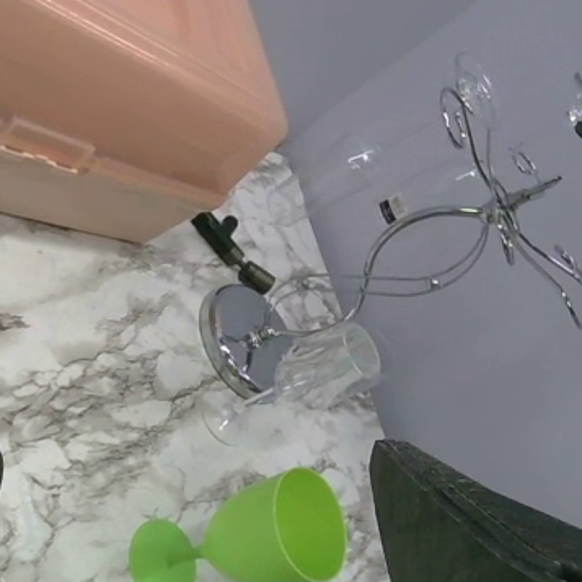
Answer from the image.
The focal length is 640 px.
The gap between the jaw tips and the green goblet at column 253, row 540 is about 312 mm.
